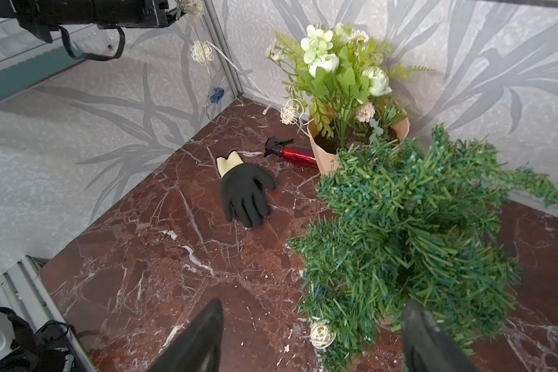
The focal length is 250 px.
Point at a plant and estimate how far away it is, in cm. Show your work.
Location: (332, 67)
Edge pixels: (312, 118), (365, 32)
Size in pixels = sqrt((365 - 312)^2 + (118 - 32)^2) = 101 px
Real size ≈ 17.8 cm
Depth = focal length * real size / size in pixels = 250 * 17.8 / 101 = 44.1 cm
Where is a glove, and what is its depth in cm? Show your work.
Location: (242, 177)
Edge pixels: (221, 192), (275, 183)
Size in pixels = sqrt((275 - 221)^2 + (192 - 183)^2) = 55 px
Real size ≈ 13.3 cm
Depth = focal length * real size / size in pixels = 250 * 13.3 / 55 = 60.5 cm
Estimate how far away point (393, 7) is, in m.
0.490
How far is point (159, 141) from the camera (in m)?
0.803
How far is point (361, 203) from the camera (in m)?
0.211
